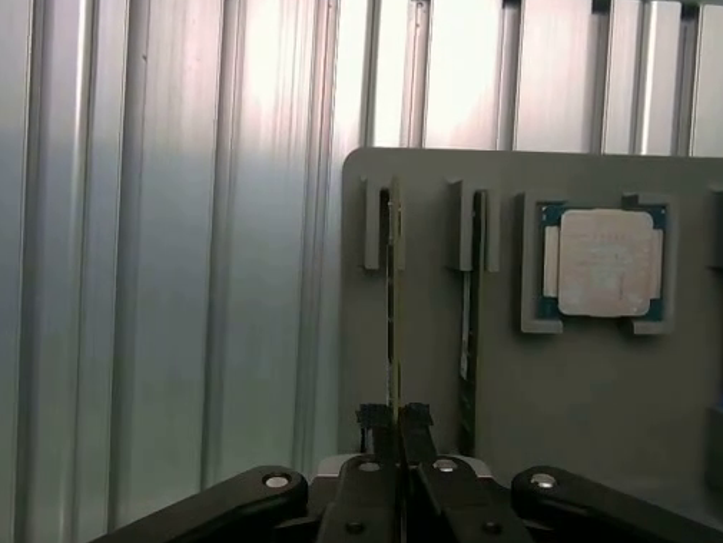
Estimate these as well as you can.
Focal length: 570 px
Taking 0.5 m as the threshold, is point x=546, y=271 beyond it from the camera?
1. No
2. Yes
1.
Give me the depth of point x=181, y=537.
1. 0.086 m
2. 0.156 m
1.
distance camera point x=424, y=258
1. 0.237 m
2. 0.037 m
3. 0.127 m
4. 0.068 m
1.
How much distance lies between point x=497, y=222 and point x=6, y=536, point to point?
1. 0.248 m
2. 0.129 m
1.
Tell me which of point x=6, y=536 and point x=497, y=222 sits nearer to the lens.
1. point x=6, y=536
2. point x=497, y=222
2.
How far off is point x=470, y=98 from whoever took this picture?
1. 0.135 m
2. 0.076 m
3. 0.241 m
3.
